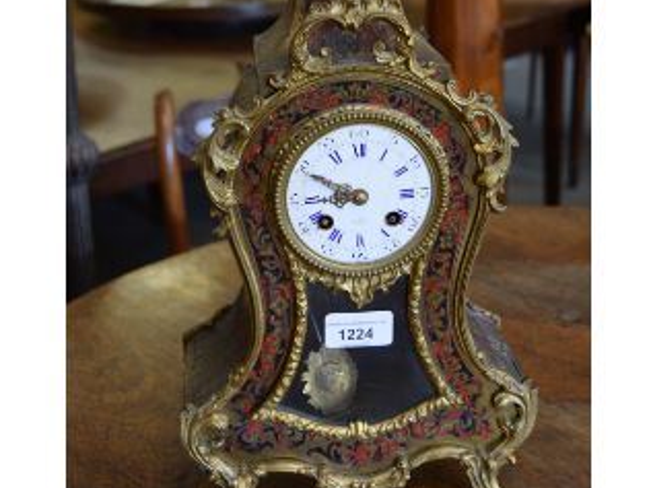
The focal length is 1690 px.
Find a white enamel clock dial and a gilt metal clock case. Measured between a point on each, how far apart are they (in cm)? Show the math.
White enamel clock dial: pixel (359, 194), depth ≈ 99.7 cm
Gilt metal clock case: pixel (361, 248), depth ≈ 101.7 cm
Offset across the image ≈ 3.3 cm
Depth offset = 101.7 - 99.7 = 2.0 cm
Straight-line distance = √(offset across the image² + depth offset²) = √(3.3² + 2.0²) = 3.9 cm
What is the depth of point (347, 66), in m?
0.976
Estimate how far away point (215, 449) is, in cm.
103.7
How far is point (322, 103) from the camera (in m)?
0.983
